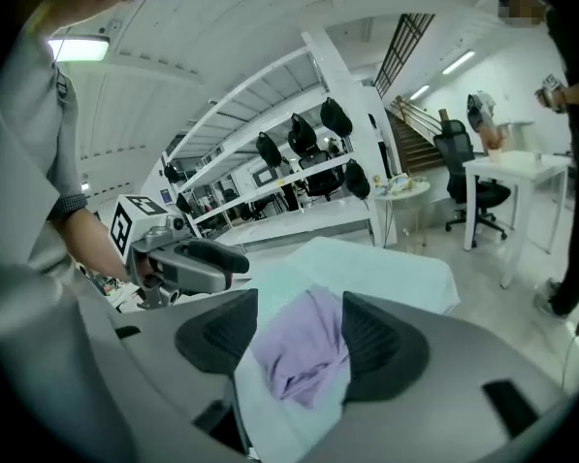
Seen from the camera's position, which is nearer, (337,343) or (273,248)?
(337,343)

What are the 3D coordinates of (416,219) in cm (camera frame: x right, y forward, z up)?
(141.7, 130.3, 11.4)

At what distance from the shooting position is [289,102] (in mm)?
1253

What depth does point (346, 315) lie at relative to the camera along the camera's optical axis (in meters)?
0.082

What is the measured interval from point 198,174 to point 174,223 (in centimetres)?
148.4

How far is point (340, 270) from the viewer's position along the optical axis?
49.3cm

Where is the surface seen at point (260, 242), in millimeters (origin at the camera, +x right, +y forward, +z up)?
(-462, 2313, -171)

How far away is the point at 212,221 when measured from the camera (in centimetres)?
560.1

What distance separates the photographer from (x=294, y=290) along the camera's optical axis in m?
0.492

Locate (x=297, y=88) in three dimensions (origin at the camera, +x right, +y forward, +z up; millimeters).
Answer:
(53, 1077, 1402)

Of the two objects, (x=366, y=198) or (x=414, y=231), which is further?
(x=414, y=231)

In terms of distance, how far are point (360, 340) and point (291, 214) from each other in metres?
1.645

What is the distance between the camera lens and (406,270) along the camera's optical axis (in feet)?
1.153

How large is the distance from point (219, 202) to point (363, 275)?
2.195 meters

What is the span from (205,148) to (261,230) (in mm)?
1363

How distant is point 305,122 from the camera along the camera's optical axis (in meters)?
0.767

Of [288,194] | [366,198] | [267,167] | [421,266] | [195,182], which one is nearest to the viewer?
[421,266]

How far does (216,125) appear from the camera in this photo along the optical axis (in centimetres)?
123.5

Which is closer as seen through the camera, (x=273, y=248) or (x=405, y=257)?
(x=405, y=257)

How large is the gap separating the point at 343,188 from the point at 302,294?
219.1 cm

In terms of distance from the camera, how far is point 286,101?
49.46 inches

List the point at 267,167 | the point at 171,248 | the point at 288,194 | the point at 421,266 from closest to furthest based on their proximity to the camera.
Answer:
1. the point at 171,248
2. the point at 421,266
3. the point at 267,167
4. the point at 288,194

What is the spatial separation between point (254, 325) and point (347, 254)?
1.729ft
